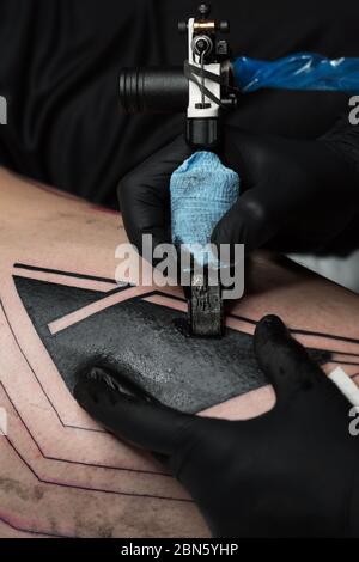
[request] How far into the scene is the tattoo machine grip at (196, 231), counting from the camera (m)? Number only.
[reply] 0.498
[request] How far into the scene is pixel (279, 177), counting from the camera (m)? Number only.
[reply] 0.514
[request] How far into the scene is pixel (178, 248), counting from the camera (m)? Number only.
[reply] 0.506
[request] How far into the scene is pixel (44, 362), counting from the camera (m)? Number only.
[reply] 0.494
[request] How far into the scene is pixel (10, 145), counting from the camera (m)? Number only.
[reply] 0.638
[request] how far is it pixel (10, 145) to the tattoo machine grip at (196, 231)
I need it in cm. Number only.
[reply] 19.1
